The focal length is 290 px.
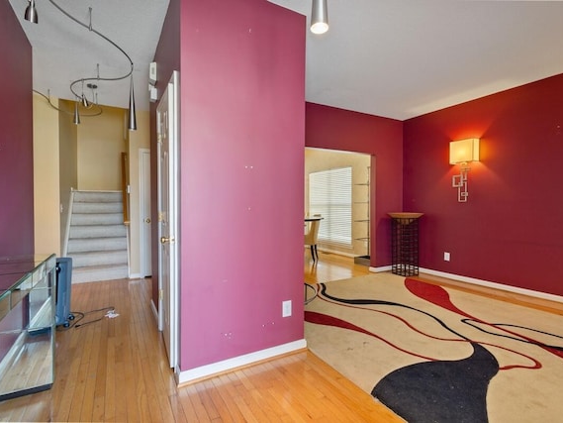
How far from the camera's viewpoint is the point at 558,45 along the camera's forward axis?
285 centimetres

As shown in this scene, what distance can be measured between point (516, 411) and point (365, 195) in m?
4.73

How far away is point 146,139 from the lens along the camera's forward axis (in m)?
4.60

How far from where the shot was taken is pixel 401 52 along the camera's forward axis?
298cm

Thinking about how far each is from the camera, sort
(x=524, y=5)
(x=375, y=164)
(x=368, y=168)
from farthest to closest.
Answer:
(x=368, y=168) → (x=375, y=164) → (x=524, y=5)

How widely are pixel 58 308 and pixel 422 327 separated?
3400 mm

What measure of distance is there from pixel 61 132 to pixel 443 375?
5.44 meters

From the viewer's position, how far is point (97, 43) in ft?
8.93

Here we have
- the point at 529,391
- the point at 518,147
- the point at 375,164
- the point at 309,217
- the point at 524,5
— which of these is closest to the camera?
the point at 529,391

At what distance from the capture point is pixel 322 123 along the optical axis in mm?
4488

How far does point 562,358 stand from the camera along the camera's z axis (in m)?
2.28

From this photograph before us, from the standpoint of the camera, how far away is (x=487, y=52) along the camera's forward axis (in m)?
3.00

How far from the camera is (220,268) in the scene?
2022mm

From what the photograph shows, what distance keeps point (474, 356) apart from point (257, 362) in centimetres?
166

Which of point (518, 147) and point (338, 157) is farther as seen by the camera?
point (338, 157)

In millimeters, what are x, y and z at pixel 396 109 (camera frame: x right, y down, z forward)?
(1838, -1636, 4731)

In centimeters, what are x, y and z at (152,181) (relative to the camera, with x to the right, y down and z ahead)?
(-146, -34, 327)

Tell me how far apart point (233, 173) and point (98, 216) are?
4455 mm

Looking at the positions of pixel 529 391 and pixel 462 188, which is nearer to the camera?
pixel 529 391

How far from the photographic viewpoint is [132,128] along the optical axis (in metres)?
2.77

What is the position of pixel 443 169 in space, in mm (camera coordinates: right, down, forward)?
(2568, -659, 4689)

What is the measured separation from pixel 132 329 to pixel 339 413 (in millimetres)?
2047

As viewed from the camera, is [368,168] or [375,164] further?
[368,168]
